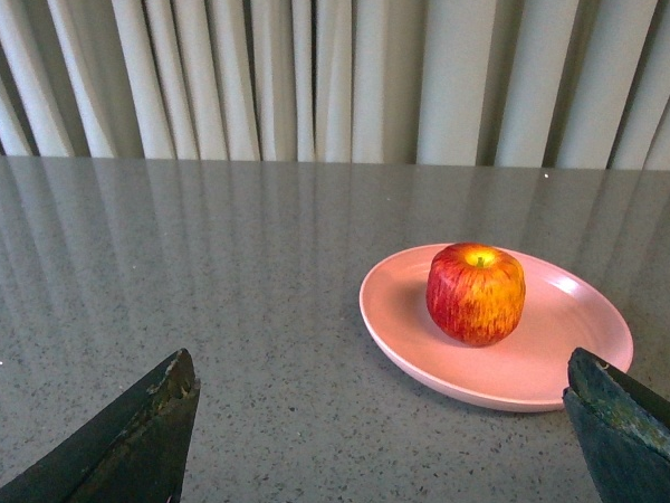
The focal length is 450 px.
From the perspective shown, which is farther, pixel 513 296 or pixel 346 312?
pixel 346 312

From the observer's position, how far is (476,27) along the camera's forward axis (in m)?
0.620

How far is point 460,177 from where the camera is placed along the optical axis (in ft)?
2.258

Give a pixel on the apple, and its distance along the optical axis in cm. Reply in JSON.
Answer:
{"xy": [475, 294], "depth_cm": 29.6}

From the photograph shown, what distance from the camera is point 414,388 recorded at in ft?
0.973

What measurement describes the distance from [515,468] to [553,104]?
60.4 centimetres

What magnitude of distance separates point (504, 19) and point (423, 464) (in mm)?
625

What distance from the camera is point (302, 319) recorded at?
36.3 centimetres

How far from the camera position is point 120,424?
0.072 metres

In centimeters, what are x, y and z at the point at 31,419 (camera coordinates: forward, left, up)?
(26.8, 18.6, -10.3)

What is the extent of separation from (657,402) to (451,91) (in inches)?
25.84

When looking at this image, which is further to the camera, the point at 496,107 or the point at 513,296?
the point at 496,107

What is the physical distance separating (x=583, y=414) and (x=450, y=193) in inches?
21.98

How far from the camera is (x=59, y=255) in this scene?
1.471 feet

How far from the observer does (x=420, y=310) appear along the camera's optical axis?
14.52 inches

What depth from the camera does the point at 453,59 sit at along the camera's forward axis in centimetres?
64.3

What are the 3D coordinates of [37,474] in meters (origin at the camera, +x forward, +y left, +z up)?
(0.063, 0.043, -0.032)

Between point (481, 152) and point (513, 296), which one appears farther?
point (481, 152)

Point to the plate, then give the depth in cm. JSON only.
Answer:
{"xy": [547, 356], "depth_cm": 32.3}
